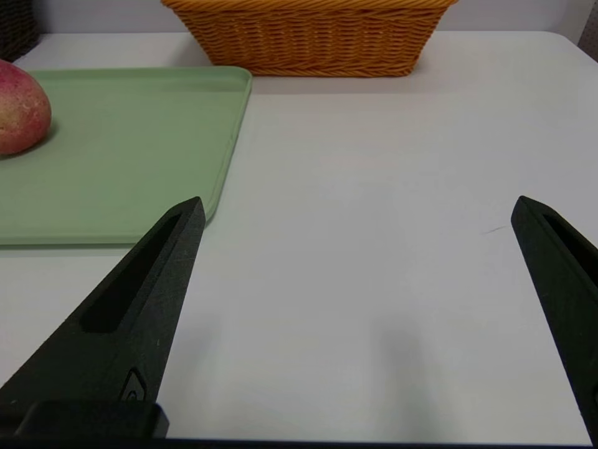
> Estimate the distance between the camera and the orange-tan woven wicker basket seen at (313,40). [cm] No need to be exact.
Around 41 centimeters.
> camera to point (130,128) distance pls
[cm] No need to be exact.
It's 38 centimeters away.
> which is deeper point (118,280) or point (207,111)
I think point (207,111).
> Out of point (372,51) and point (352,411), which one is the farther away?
Farther: point (372,51)
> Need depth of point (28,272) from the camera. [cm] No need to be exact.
I'd say 25 centimeters.
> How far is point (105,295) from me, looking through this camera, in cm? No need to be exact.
8 centimeters or so.
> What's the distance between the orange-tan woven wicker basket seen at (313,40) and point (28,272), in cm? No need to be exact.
Looks like 32 centimeters.
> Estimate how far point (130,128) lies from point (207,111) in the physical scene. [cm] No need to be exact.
Around 7 centimeters, point to point.
